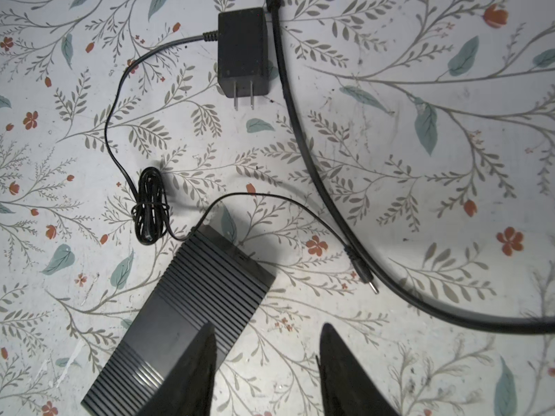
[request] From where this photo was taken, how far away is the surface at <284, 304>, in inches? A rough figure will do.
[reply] Approx. 7 in.
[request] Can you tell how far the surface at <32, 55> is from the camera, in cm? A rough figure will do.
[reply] Approx. 21 cm.
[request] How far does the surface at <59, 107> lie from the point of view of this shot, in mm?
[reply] Approx. 203 mm.
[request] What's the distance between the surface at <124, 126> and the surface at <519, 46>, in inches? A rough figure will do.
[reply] Approx. 12 in.
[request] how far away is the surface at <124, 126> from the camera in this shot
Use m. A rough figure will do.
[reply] Approx. 0.20 m.
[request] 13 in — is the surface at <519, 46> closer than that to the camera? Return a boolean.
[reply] True
